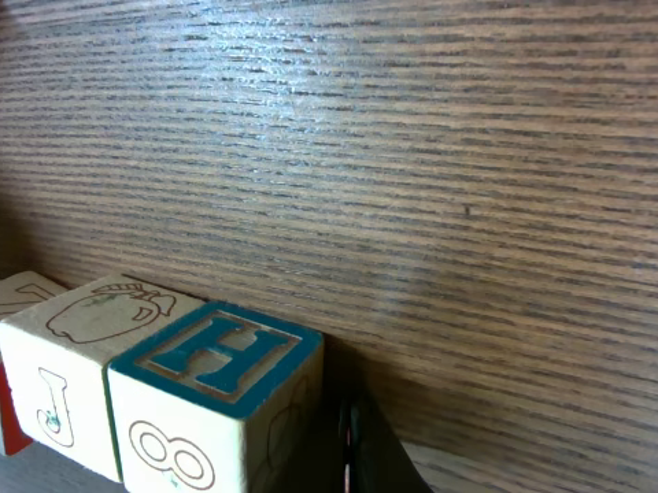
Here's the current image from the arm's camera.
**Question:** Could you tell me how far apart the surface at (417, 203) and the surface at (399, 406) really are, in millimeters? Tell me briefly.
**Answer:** About 43 millimeters, straight-line.

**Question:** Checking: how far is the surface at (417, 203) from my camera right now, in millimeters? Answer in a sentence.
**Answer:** The depth is 77 millimeters.

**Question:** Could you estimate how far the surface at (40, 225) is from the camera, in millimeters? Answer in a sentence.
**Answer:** The depth is 125 millimeters.

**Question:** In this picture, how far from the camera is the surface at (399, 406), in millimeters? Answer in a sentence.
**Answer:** I'd estimate 92 millimeters.

